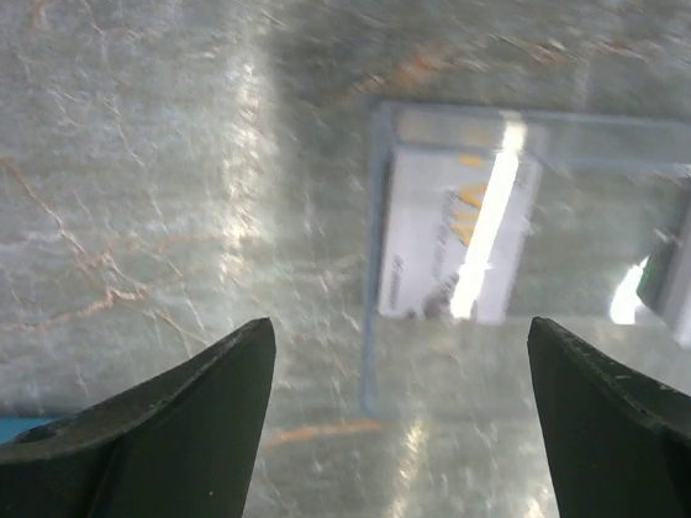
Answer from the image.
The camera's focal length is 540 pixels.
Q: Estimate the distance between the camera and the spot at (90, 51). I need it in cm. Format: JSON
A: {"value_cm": 19.0}
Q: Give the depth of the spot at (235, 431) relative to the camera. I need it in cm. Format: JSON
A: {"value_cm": 11.7}
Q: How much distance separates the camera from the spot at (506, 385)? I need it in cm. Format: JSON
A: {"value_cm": 25.4}
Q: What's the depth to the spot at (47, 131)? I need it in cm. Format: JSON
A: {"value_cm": 20.3}
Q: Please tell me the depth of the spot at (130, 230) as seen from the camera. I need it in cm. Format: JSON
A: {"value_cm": 22.0}
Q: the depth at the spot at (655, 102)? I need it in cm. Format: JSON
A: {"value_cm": 19.1}
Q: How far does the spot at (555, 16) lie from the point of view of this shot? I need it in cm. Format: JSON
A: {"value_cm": 18.0}
